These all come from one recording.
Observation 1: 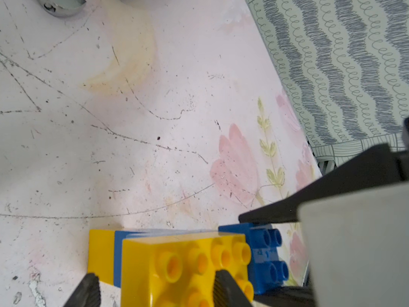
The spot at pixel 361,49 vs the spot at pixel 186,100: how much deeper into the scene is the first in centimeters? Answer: Approx. 23.0 cm.
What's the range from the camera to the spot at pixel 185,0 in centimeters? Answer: Approx. 34.1 cm.
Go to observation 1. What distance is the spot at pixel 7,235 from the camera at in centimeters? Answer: Approx. 14.6 cm.
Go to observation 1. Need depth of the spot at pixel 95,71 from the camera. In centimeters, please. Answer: Approx. 21.6 cm.
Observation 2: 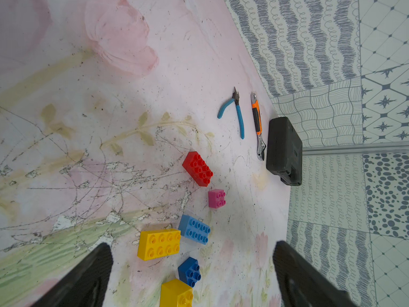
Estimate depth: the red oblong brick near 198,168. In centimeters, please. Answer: Approx. 32.7 cm.
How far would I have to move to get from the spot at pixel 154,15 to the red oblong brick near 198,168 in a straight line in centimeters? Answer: Approx. 25.2 cm.
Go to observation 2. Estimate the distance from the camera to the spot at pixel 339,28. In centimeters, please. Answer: Approx. 49.8 cm.
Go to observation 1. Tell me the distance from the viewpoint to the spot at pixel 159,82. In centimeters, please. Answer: Approx. 27.7 cm.
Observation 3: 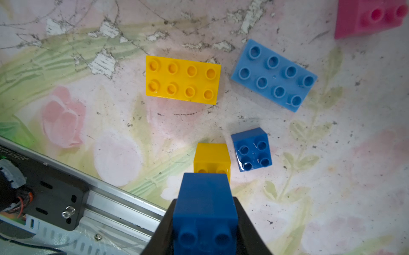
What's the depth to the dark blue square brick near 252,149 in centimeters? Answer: Approx. 13.5 cm.
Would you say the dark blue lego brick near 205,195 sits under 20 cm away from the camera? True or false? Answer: True.
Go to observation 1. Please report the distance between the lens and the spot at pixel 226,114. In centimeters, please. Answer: Approx. 36.8 cm.
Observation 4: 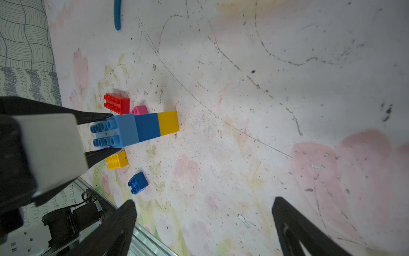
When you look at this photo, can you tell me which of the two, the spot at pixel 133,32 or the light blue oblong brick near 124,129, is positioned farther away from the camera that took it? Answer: The spot at pixel 133,32.
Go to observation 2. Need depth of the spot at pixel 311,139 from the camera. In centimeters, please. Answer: Approx. 90.6 cm.
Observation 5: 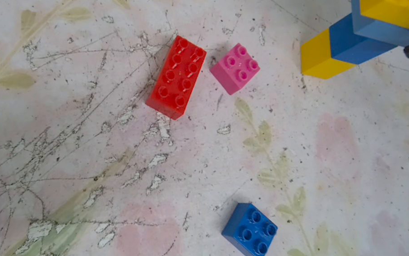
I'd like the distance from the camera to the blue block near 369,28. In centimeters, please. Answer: Approx. 27.2 cm.
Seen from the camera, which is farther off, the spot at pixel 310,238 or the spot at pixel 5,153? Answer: The spot at pixel 310,238.
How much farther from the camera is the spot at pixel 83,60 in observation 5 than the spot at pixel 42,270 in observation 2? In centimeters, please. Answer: 8.0 cm.
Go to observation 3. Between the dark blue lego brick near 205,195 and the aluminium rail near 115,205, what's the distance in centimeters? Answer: Approx. 16.4 cm.
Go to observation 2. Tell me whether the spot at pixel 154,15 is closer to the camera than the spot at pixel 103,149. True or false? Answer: False.
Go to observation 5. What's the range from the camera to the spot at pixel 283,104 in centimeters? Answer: Approx. 33.3 cm.
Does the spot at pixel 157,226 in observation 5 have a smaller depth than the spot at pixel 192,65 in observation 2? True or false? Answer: True.
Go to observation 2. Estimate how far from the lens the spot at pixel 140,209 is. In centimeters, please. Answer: Approx. 25.7 cm.
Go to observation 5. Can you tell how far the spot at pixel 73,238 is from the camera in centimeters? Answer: Approx. 21.9 cm.
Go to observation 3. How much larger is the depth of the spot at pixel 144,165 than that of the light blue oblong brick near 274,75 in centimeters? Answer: Approx. 5.1 cm.
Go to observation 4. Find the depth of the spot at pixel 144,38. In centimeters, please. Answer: Approx. 25.1 cm.
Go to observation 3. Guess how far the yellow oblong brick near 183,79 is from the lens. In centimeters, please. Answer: Approx. 12.3 cm.
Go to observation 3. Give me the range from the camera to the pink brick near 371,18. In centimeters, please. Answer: Approx. 10.3 cm.
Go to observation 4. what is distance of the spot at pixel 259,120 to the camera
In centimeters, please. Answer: Approx. 16.3 cm.
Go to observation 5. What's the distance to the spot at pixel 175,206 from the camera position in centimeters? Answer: Approx. 26.1 cm.
